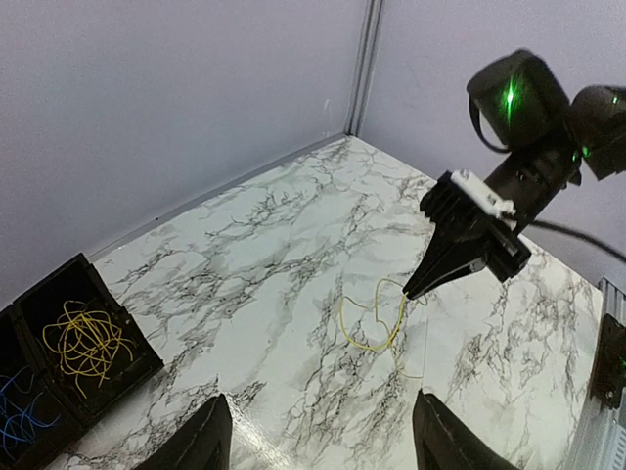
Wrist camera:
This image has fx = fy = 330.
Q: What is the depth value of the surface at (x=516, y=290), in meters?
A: 0.494 meters.
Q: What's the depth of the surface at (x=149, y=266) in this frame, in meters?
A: 0.452 meters.
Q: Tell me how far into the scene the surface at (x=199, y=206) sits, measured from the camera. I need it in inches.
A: 21.9 inches.
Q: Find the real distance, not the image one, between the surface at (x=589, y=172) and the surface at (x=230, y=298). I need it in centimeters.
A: 68.7 centimeters.
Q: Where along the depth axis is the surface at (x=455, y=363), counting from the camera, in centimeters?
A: 39.3 centimeters.
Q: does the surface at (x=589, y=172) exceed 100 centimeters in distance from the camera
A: No.
